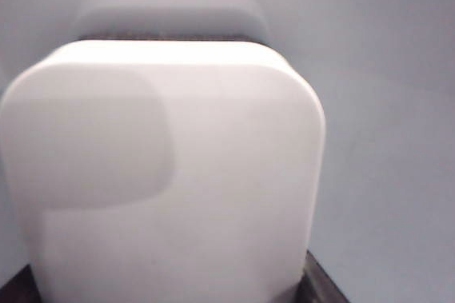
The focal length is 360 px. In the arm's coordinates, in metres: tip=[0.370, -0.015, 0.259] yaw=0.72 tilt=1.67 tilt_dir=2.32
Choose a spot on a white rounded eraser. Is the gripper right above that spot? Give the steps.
White rounded eraser: at (164, 175)
Going straight down, the gripper lands at: (179, 252)
Offset right in the image ≈ -0.009 m
Offset up in the image ≈ -0.013 m (measured in the arm's xy plane; from this camera angle, the point appears above the landing spot)
Image right, in the arm's axes = (cos(yaw), sin(yaw)) = (cos(0.72), sin(0.72)) = (0.752, 0.659)
Image up, in the arm's axes = (-sin(yaw), cos(yaw)) = (-0.659, 0.752)
Move = offset right * image right + offset up * image up = -0.009 * (0.752, 0.659) + (-0.013) * (-0.659, 0.752) = (0.002, -0.016) m
New position = tip + move = (0.370, -0.015) + (0.002, -0.016) = (0.372, -0.031) m
Distance to move = sqrt(0.002^2 + (-0.016)^2) = 0.016 m
Lined up (within 0.02 m)? 0.016 < 0.02, so yes
